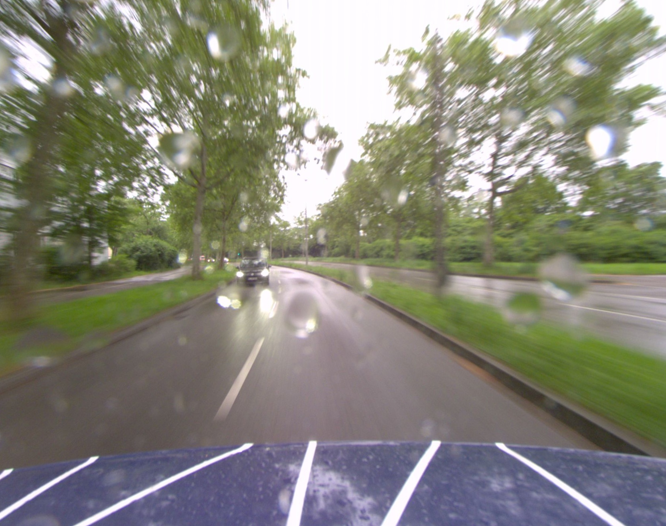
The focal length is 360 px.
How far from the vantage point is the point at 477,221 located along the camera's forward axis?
2256 inches

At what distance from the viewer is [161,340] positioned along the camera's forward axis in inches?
303

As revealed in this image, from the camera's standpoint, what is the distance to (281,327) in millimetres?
8703

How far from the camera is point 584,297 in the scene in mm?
12211

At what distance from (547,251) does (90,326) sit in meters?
37.7

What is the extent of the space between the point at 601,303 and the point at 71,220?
25.9 metres

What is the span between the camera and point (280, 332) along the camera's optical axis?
26.8 feet

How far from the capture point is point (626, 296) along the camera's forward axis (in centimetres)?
1247

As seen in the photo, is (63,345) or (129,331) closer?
(63,345)

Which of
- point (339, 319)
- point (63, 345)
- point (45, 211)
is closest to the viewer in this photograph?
point (63, 345)

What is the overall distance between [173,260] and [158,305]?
3778cm

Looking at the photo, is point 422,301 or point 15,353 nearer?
point 15,353

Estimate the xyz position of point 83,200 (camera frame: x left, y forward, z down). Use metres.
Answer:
(15.02, 20.98, -3.71)

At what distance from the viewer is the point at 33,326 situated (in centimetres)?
687

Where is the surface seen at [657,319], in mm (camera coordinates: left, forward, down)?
(-7140, 8534, 1252)

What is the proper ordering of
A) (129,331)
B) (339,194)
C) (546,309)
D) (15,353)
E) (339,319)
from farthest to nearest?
(339,194) > (546,309) > (339,319) > (129,331) > (15,353)

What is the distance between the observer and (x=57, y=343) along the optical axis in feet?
21.1

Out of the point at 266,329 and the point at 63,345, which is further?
the point at 266,329

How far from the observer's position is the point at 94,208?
23.3 metres

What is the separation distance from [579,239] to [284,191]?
27370 millimetres

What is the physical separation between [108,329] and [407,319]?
662 cm

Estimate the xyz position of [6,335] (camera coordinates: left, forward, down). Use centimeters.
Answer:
(611, 647, 135)

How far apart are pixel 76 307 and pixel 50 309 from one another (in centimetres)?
412
